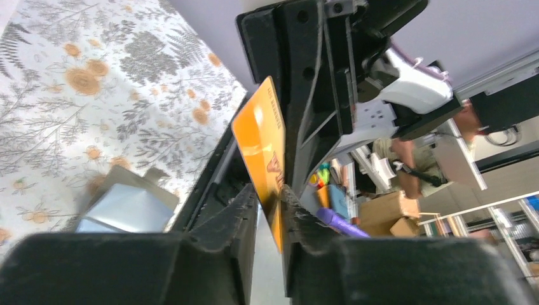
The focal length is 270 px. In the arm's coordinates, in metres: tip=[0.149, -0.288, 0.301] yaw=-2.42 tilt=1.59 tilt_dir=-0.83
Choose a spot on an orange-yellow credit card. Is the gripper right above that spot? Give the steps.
Orange-yellow credit card: at (257, 123)
Where the gripper would land: (266, 189)
Error right in the picture ≈ -0.031 m
Error up in the picture ≈ 0.011 m
Picture right, in the arm's axes = (cos(yaw), sin(yaw)) = (cos(-2.42), sin(-2.42)) = (-0.751, -0.661)
Picture up, in the arm's axes = (-sin(yaw), cos(yaw)) = (0.661, -0.751)
Move = error right × picture right + error up × picture up = -0.031 × (-0.751, -0.661) + 0.011 × (0.661, -0.751) = (0.031, 0.012) m
New position = tip + move = (0.149, -0.288) + (0.031, 0.012) = (0.180, -0.276) m
Length of the move = √(0.031² + 0.012²) = 0.033 m
Lined up (within 0.02 m)? 0.033 ≥ 0.02, so no
